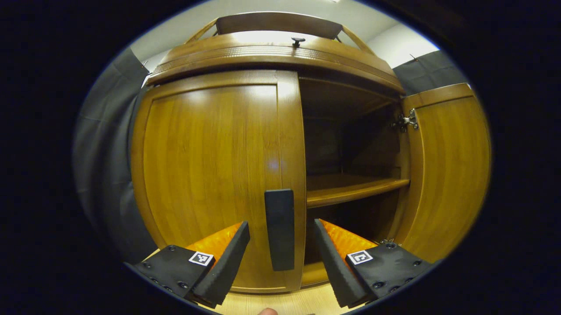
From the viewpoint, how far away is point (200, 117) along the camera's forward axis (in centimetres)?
16.2

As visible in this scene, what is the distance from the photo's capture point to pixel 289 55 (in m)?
0.171

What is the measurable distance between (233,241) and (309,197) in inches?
5.17

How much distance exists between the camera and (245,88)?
17.0 cm

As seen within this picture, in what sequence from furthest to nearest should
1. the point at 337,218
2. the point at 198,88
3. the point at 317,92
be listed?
the point at 337,218 > the point at 317,92 > the point at 198,88

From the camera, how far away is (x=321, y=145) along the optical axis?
53.0 centimetres

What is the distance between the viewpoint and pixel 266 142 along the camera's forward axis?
17.5 cm

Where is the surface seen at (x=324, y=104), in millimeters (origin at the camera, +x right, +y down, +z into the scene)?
(114, -159, 317)

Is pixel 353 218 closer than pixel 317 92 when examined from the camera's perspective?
No

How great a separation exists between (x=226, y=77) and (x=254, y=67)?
0.157 ft

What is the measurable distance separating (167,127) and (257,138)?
13.9 centimetres

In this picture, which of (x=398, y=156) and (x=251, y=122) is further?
(x=398, y=156)

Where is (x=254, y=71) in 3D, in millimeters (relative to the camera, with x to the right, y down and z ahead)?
(-37, -152, 171)

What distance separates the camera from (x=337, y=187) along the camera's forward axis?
0.257 metres

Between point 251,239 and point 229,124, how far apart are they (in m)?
0.185

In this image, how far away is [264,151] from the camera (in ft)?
0.573

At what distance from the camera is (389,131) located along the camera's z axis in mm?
270

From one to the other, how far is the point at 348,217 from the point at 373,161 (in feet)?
0.986

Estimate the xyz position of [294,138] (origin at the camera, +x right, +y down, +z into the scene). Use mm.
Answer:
(19, -32, 179)

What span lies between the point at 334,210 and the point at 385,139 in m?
0.426

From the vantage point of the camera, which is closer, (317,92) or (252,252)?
(252,252)

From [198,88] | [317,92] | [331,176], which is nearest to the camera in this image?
[198,88]

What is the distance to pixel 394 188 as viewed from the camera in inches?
8.07
